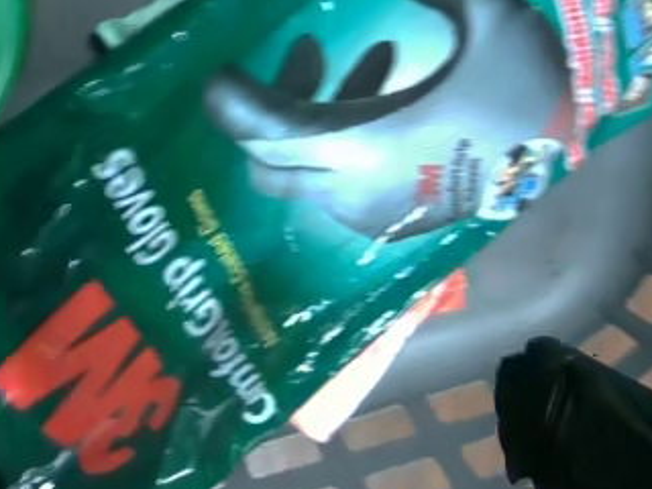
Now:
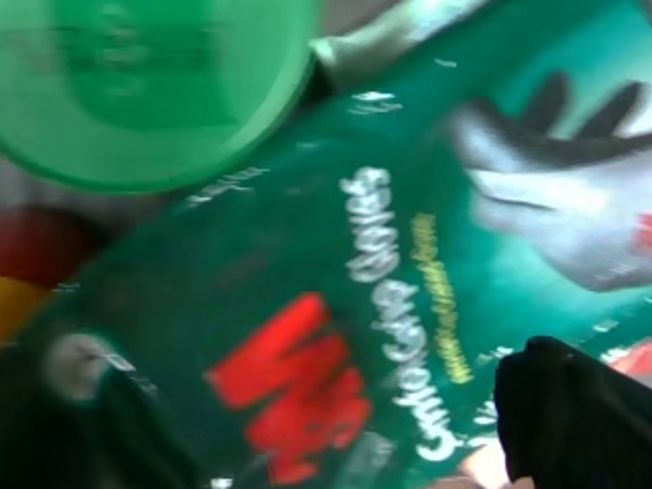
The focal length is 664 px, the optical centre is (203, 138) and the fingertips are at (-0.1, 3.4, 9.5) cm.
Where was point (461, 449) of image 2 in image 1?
[284, 408]
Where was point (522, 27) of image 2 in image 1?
out of view
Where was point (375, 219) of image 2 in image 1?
[134, 199]
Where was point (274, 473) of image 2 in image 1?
[86, 464]
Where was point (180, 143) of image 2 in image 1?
out of view
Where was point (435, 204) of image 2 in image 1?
[201, 178]
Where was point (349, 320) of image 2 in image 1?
[135, 303]
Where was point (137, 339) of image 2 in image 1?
out of view
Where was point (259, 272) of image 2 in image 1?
[24, 267]
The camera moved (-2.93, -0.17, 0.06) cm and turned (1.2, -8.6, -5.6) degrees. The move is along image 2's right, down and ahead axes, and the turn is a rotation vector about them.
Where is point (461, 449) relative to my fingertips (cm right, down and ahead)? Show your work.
In image 1: (284, 408)
Lens distortion: small
With the camera's turn undone = (284, 408) rotated by (-1.2, 8.6, 5.6) degrees = (360, 444)
Shift in x = 360 - 461 = -101 px
Pixels from centre = 360 - 203 = 157 px
Depth = (focal length · move right - pixels from centre · move ahead) / shift = (664 · (-2.93) - 157 · 0.06) / (-101) = (-1945.52 - 9.42) / (-101) = -1954.94 / (-101) = 19.4 cm
Right of the camera = (x - centre x) · depth / focal length = (461 - 203) · 19.4 / 664 = 7.5 cm
Down from the camera = (y - centre y) · depth / focal length = (449 - 138) · 19.4 / 664 = 9.1 cm
From the fingertips = (right, down, depth) - fingertips = (7.5, 9.1, 19.4) - (-0.1, 3.4, 9.5) = (7.6, 5.7, 9.9) cm
Would the fingertips close on that exact spot? no
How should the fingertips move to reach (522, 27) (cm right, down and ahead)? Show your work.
In image 1: out of view, so can't triangulate
Estimated depth ≈ 13.1 cm
Right of the camera = (x - centre x) · depth / focal length = (522 - 203) · 13.1 / 664 = 6.3 cm
Down from the camera = (y - centre y) · depth / focal length = (27 - 138) · 13.1 / 664 = -2.2 cm
From the fingertips = (right, down, depth) - fingertips = (6.3, -2.2, 13.1) - (-0.1, 3.4, 9.5) = (6.4, -5.6, 3.6) cm
Would the fingertips close on that exact spot? no
